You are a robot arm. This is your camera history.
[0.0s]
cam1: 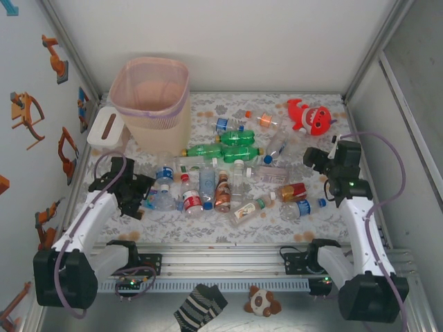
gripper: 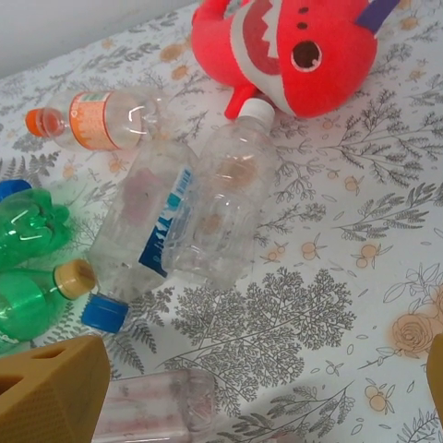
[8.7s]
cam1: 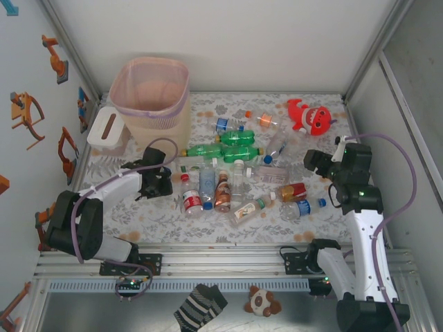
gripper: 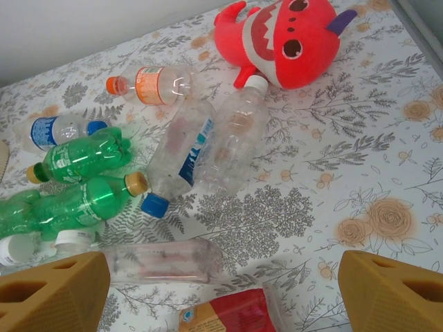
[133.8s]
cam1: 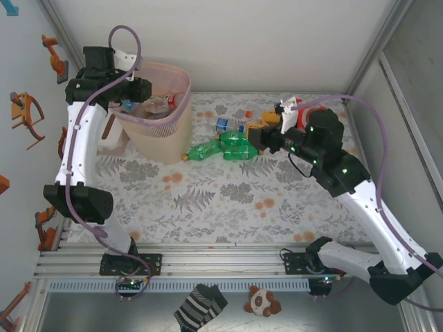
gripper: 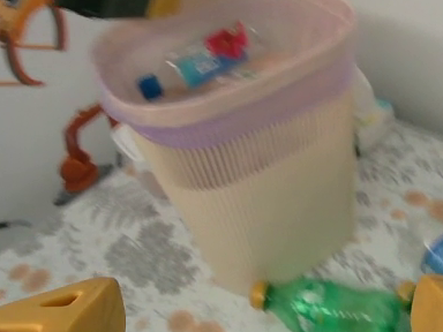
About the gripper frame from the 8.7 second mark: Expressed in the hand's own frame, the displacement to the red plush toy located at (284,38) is 0.074 metres to the right, 0.065 metres up and 0.293 metres forward.
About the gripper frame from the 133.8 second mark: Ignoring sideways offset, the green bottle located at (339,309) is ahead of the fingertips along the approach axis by 0.265 metres.
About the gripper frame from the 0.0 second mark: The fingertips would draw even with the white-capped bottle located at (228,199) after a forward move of 0.181 metres.
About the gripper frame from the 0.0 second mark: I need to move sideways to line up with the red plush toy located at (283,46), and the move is 0.014 metres to the right.
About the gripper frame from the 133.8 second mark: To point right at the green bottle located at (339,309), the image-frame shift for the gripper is down.
